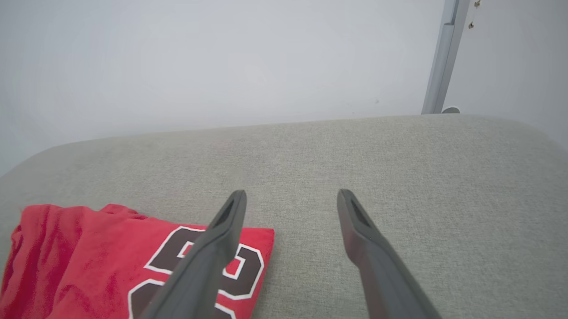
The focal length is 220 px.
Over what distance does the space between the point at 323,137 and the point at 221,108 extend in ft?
1.158

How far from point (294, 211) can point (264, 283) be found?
7.4cm

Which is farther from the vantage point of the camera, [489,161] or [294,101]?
[294,101]

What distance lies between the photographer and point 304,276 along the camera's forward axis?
0.188 m

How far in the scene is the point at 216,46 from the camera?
0.498m

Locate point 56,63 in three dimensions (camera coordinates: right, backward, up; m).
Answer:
(-0.599, -0.570, 0.253)

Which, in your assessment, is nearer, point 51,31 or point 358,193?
point 358,193

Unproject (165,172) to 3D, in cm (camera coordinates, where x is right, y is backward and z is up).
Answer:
(-17.3, -33.1, -2.0)

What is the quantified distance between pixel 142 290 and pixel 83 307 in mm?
41

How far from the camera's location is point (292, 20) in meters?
0.446

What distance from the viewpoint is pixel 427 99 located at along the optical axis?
516 mm

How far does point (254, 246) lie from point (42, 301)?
169mm

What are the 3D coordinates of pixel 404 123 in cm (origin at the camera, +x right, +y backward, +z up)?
(19.3, -35.5, 5.6)

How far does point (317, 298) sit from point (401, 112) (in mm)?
499

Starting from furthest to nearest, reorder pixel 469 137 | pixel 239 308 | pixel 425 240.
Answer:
pixel 469 137, pixel 425 240, pixel 239 308

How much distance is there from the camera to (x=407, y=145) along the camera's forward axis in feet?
0.988

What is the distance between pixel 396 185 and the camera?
24.8cm

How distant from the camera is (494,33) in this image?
427mm

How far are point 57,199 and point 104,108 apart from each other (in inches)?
16.20

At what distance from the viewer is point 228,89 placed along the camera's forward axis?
56.1 cm

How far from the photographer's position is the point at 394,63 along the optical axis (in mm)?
473

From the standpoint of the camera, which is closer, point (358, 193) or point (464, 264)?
point (464, 264)

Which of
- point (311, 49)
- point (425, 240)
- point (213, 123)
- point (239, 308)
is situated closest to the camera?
point (239, 308)
